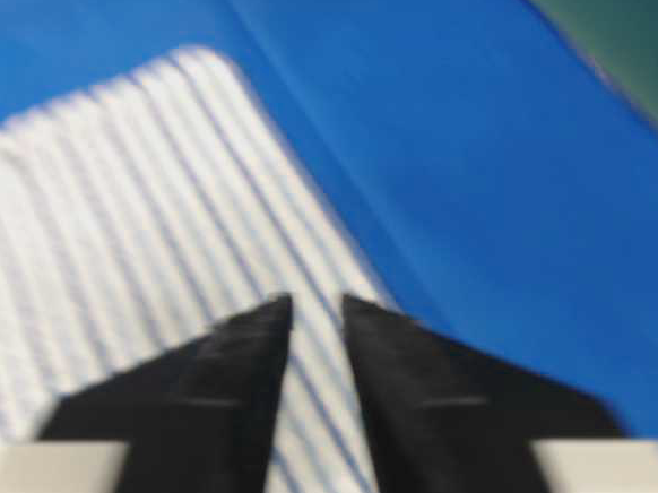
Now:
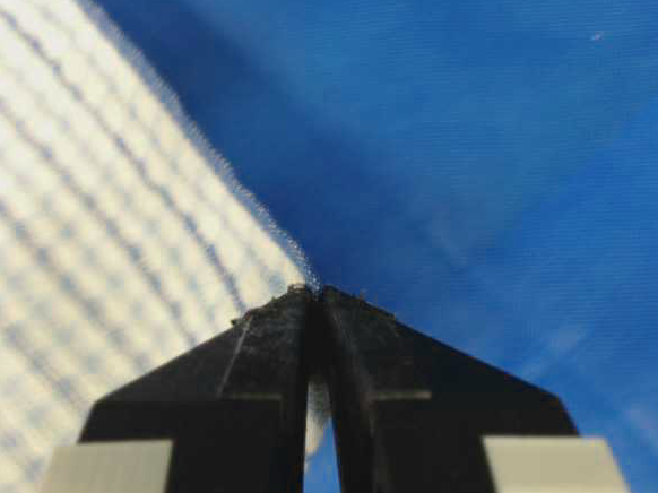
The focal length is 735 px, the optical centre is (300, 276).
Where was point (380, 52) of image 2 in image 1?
[558, 336]
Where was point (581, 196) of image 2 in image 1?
out of view
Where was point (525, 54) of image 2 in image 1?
out of view
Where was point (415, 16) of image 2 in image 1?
[587, 318]
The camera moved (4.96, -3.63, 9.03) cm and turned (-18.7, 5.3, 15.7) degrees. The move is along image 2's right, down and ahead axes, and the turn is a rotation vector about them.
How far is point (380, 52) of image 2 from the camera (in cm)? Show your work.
Same point in image 1: (558, 336)
Lens distortion: small
With the camera's turn undone = (558, 336) rotated by (18.7, -5.3, -15.7) degrees = (467, 32)
Parallax in x = 467 - 380 = 87 px
Pixels from centre = 467 - 300 = 167 px
Depth = (focal length * move right - pixels from centre * move ahead) / parallax = (735 * 4.96 - 167 * 9.03) / 87 = (3645.6 - 1508.01) / 87 = 2137.59 / 87 = 24.6 cm
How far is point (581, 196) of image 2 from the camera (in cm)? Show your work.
Same point in image 1: out of view, so can't triangulate
Depth ≈ 23.2 cm
